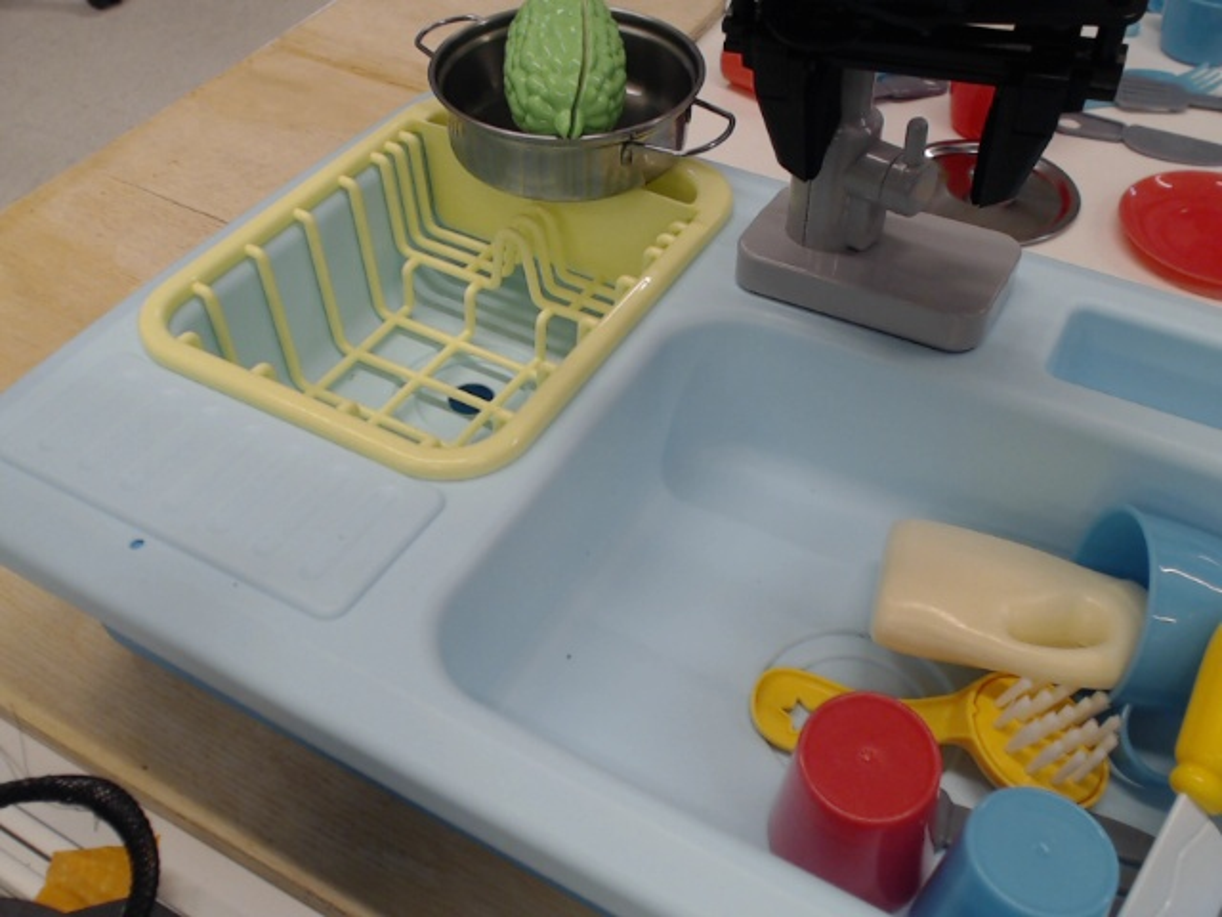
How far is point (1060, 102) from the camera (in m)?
0.281
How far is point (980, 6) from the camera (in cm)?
27.1
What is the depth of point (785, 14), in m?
0.296
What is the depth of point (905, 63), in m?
0.298
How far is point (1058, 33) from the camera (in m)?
0.277
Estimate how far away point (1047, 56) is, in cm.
27.9
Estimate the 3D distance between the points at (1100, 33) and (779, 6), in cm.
7.7
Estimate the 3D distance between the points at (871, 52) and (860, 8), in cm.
2.1
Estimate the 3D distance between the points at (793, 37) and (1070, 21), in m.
0.068
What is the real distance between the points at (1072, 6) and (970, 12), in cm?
2.2
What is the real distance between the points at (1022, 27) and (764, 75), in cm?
6.4
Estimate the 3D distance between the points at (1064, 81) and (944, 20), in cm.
3.2
